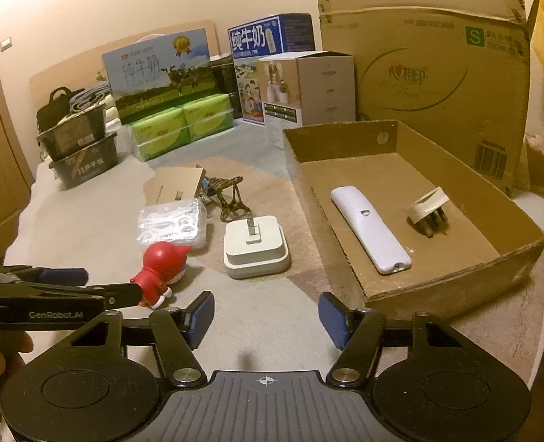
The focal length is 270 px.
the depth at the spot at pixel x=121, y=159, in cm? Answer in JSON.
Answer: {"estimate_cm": 64.3}
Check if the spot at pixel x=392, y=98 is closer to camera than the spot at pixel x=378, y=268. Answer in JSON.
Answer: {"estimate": false}
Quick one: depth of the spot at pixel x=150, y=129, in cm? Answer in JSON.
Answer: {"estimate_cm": 55.6}
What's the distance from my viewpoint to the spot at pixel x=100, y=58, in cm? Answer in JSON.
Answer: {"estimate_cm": 119.2}
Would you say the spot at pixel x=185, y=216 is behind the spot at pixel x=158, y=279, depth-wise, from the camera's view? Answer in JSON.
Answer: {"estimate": true}
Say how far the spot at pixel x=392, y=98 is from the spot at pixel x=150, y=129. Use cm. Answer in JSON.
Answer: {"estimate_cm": 51.3}
